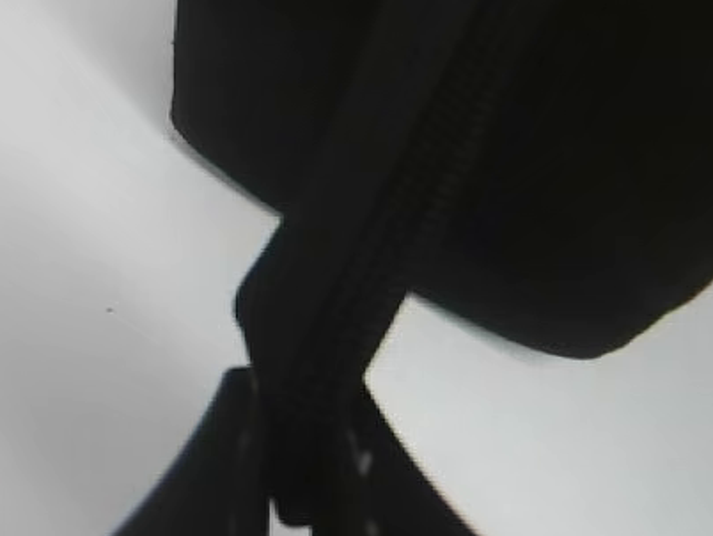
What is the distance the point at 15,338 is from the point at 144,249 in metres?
0.049

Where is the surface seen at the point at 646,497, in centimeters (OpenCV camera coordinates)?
(8.6, 6.8, 27.9)

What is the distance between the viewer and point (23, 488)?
263 mm

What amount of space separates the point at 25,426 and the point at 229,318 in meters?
0.071

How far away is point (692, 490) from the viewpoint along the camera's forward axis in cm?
28.1

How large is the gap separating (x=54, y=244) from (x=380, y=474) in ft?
0.701

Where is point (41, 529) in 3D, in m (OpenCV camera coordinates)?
(-0.094, 0.078, 0.261)

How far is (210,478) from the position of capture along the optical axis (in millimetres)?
89

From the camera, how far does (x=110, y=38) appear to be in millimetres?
293

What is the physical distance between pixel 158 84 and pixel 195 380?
3.98 inches

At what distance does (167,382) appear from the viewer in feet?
0.894

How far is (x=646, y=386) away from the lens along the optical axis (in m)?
0.286

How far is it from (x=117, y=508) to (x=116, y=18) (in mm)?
162

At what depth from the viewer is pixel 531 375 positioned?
11.19 inches

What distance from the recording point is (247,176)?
270mm

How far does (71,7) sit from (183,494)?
0.251 meters

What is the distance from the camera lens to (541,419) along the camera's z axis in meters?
0.281

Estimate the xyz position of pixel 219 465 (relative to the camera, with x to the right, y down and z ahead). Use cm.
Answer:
(-1.4, 2.0, 9.2)
